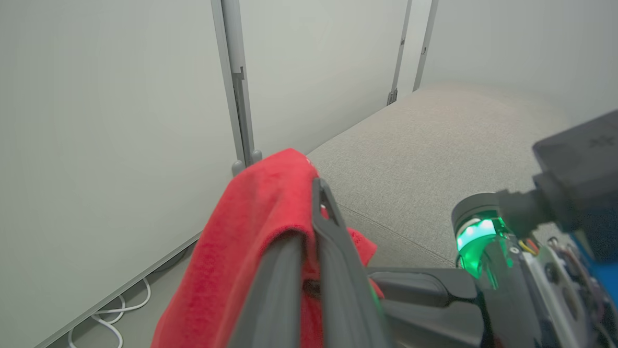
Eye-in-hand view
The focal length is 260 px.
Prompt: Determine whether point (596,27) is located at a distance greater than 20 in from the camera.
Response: Yes.

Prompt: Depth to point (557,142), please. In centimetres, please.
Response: 8 cm.

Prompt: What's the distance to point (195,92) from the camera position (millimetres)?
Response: 596 mm.

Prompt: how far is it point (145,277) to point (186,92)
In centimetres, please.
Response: 53 cm.

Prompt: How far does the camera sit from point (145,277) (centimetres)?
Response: 72 cm.

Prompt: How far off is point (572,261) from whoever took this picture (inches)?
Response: 4 in.

